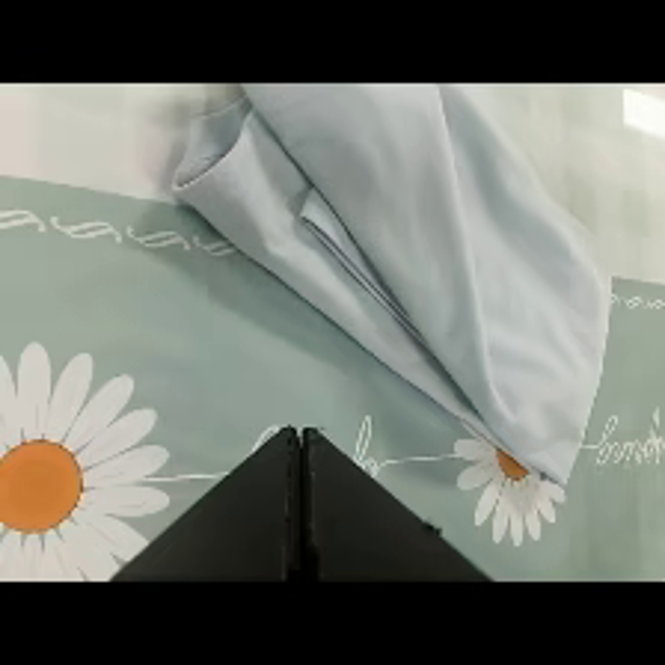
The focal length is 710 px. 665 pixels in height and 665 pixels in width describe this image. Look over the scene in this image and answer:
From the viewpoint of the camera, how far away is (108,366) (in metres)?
0.32

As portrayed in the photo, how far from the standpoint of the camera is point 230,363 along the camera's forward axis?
35.7 centimetres

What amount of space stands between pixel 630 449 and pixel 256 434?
0.35 m

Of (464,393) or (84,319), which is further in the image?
(464,393)

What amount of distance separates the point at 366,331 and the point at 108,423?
0.16 metres

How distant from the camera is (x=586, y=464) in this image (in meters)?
0.53

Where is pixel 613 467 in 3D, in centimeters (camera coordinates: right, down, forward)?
(23.2, 9.5, 54.6)

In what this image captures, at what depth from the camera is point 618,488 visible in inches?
21.56

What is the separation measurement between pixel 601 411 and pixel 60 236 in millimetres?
416

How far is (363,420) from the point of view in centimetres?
40.4

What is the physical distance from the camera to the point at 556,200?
53.7 cm

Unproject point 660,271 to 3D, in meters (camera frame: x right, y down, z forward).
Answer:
(0.304, -0.063, 0.617)

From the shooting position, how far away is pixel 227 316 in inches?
14.14

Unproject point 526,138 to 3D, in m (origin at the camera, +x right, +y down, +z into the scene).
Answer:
(0.159, -0.152, 0.524)

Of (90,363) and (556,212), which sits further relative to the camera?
(556,212)

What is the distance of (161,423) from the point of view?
1.090 ft

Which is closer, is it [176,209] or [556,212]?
[176,209]

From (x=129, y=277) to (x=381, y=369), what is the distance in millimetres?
159

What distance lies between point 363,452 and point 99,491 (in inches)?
5.97

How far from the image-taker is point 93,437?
313 mm

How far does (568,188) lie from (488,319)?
5.85 inches
